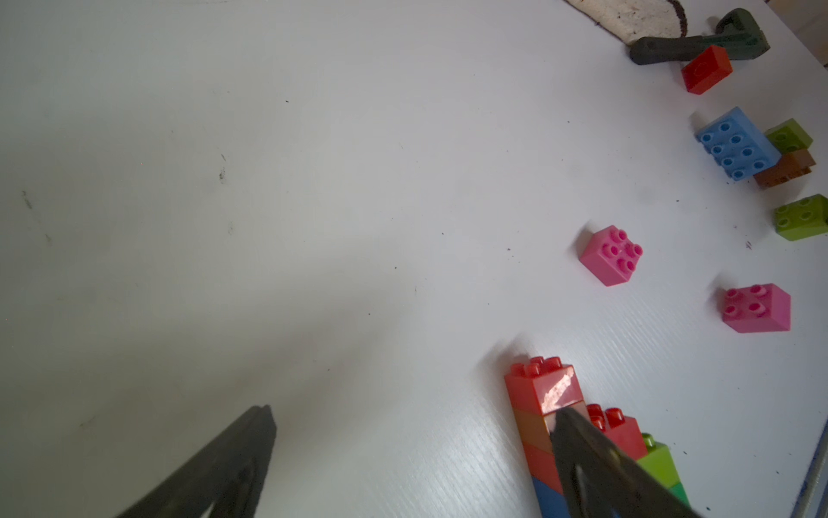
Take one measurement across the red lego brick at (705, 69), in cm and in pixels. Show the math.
Real size ≈ 3.6 cm
Edges: (697, 57), (715, 83)
Apparent size = √((715 - 697)² + (83 - 57)²) = 32 px
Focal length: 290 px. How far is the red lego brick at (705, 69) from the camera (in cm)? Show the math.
Depth = focal length × real size / apparent size = 290 × 3.6 / 32 = 32.6 cm
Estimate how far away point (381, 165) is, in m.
0.22
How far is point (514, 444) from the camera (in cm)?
18.7
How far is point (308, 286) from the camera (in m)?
0.18
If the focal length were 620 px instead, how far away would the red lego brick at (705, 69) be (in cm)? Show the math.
Depth = focal length × real size / apparent size = 620 × 3.6 / 32 = 69.8 cm
